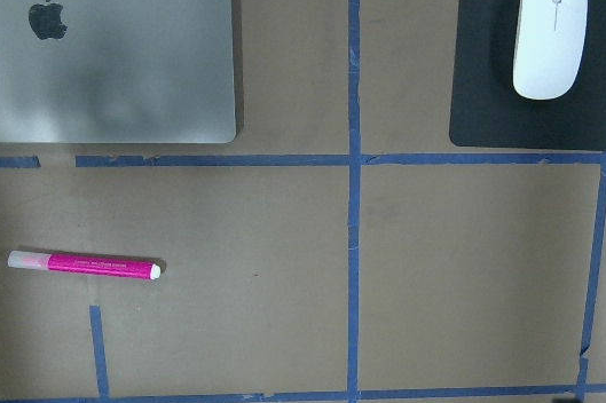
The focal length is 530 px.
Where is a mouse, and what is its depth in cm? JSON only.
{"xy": [553, 4], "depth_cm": 45.0}
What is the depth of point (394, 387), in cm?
54.6
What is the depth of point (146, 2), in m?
0.45
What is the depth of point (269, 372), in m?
0.54
